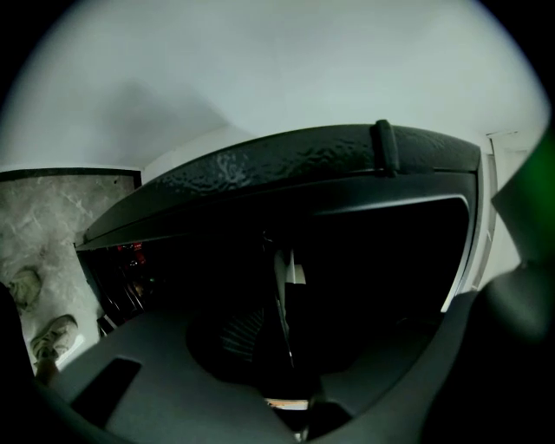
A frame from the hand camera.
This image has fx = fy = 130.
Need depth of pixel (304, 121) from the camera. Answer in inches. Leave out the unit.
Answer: 16.0
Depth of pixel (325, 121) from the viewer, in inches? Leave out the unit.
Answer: 15.8
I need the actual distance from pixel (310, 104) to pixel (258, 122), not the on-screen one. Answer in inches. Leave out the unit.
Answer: 7.9
